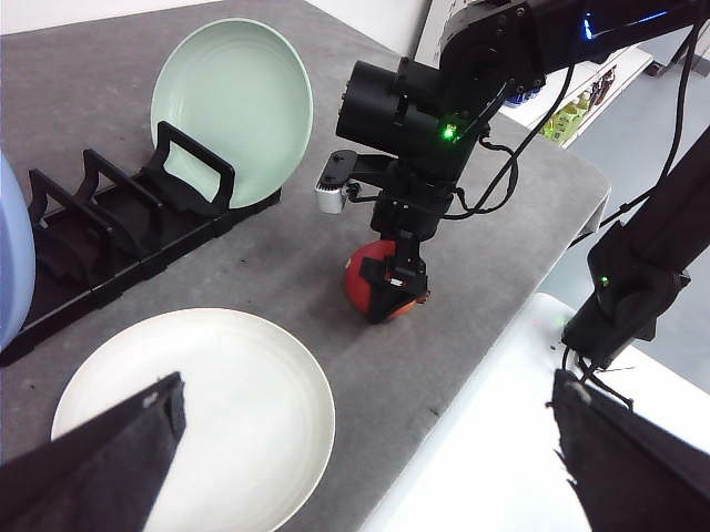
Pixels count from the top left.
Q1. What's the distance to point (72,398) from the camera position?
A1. 0.38 m

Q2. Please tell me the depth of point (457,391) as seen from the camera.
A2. 0.49 m

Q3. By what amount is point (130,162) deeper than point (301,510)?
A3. 0.22 m

